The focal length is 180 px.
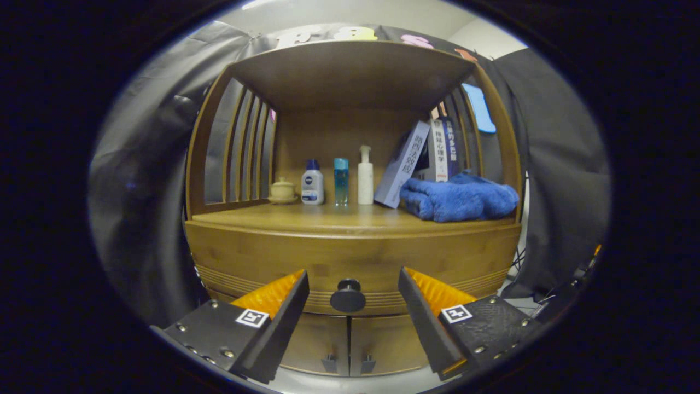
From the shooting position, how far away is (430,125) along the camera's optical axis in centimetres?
38.2

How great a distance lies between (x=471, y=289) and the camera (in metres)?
0.20

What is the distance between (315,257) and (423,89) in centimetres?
53.1

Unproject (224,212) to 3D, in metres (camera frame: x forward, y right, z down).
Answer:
(0.289, -0.256, 0.018)

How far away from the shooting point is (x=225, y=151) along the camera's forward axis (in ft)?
0.99

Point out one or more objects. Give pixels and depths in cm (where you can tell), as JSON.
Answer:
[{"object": "clear blue bottle", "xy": [340, 182]}, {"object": "drawer", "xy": [273, 257], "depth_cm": 20.3}, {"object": "fluffy blue towel", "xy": [458, 197], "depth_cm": 21.0}, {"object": "big wooden cabinet", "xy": [350, 240], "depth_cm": 19.9}, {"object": "tall white pump bottle", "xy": [366, 176], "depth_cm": 49.9}, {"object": "blue cap", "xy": [313, 164], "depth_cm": 47.3}]

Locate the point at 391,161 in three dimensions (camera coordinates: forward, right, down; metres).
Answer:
(0.513, 0.113, -0.146)

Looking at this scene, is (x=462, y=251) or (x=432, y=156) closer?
(x=462, y=251)

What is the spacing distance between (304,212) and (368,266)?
18.5 cm

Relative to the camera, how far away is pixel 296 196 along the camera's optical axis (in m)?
0.56

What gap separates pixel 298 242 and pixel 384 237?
10.0 cm

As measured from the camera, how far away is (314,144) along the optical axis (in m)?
0.55

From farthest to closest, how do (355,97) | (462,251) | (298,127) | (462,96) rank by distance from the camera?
(298,127) > (355,97) > (462,96) > (462,251)

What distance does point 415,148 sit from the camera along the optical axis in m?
0.39

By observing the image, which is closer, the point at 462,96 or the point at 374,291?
the point at 374,291

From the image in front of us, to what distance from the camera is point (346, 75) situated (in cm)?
33.6

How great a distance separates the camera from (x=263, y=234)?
200 millimetres

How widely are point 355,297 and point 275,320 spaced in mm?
101
